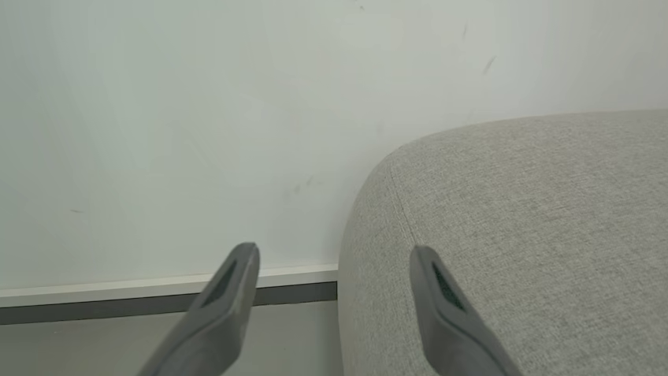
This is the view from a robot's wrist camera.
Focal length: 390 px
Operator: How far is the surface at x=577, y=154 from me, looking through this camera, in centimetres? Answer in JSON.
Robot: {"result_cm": 23.8}
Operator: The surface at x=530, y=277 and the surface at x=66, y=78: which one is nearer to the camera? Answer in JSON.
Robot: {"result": "surface at x=530, y=277"}
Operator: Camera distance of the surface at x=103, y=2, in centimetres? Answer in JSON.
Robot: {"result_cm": 35.6}
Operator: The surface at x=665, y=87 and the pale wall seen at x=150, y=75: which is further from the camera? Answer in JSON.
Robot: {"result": "surface at x=665, y=87"}
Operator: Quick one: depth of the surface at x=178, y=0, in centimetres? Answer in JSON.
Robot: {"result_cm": 36.3}
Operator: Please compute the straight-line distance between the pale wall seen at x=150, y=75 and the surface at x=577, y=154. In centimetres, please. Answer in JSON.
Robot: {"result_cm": 38.5}
